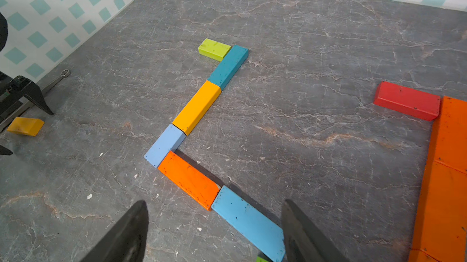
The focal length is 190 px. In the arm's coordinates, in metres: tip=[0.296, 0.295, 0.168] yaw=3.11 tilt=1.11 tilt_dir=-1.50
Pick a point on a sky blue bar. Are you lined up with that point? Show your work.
Sky blue bar: pixel (248, 222)
Going straight down, the gripper lands at: (243, 240)
Error right in the image ≈ 0.009 m
Error up in the image ≈ 0.014 m
Image right, in the arm's axes = (cos(yaw), sin(yaw)) = (cos(3.11), sin(3.11)) = (-1.000, 0.032)
Image up, in the arm's axes = (-sin(yaw), cos(yaw)) = (-0.032, -1.000)
Move = error right × image right + error up × image up = 0.009 × (-1.000, 0.032) + 0.014 × (-0.032, -1.000) = (-0.009, -0.014) m
Target = tip + move = (0.296, 0.295) + (-0.009, -0.014) = (0.287, 0.281) m
Distance to move = √((-0.009)² + (-0.014)²) = 0.017 m
Lined up (within 0.02 m)? 0.017 < 0.02, so yes
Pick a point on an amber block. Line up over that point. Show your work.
Amber block: pixel (197, 107)
Going straight down, the gripper lands at: (243, 240)
Error right in the image ≈ -0.057 m
Error up in the image ≈ 0.164 m
Image right, in the arm's axes = (cos(yaw), sin(yaw)) = (cos(3.11), sin(3.11)) = (-1.000, 0.032)
Image up, in the arm's axes = (-sin(yaw), cos(yaw)) = (-0.032, -1.000)
Move = error right × image right + error up × image up = -0.057 × (-1.000, 0.032) + 0.164 × (-0.032, -1.000) = (0.052, -0.166) m
Target = tip + move = (0.296, 0.295) + (0.052, -0.166) = (0.348, 0.129) m
Distance to move = √(0.052² + (-0.166)²) = 0.174 m
Already lined up (within 0.02 m)? 0.174 ≥ 0.02, so no
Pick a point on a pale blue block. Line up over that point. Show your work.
Pale blue block: pixel (164, 145)
Going straight down, the gripper lands at: (243, 240)
Error right in the image ≈ -0.104 m
Error up in the image ≈ 0.108 m
Image right, in the arm's axes = (cos(yaw), sin(yaw)) = (cos(3.11), sin(3.11)) = (-1.000, 0.032)
Image up, in the arm's axes = (-sin(yaw), cos(yaw)) = (-0.032, -1.000)
Move = error right × image right + error up × image up = -0.104 × (-1.000, 0.032) + 0.108 × (-0.032, -1.000) = (0.101, -0.111) m
Target = tip + move = (0.296, 0.295) + (0.101, -0.111) = (0.397, 0.184) m
Distance to move = √(0.101² + (-0.111)²) = 0.150 m
Already lined up (within 0.02 m)? 0.150 ≥ 0.02, so no
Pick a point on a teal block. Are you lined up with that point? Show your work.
Teal block: pixel (228, 65)
Going straight down, the gripper lands at: (243, 240)
Error right in the image ≈ -0.004 m
Error up in the image ≈ 0.238 m
Image right, in the arm's axes = (cos(yaw), sin(yaw)) = (cos(3.11), sin(3.11)) = (-1.000, 0.032)
Image up, in the arm's axes = (-sin(yaw), cos(yaw)) = (-0.032, -1.000)
Move = error right × image right + error up × image up = -0.004 × (-1.000, 0.032) + 0.238 × (-0.032, -1.000) = (-0.004, -0.238) m
Target = tip + move = (0.296, 0.295) + (-0.004, -0.238) = (0.292, 0.057) m
Distance to move = √((-0.004)² + (-0.238)²) = 0.238 m
Lined up (within 0.02 m)? 0.238 ≥ 0.02, so no
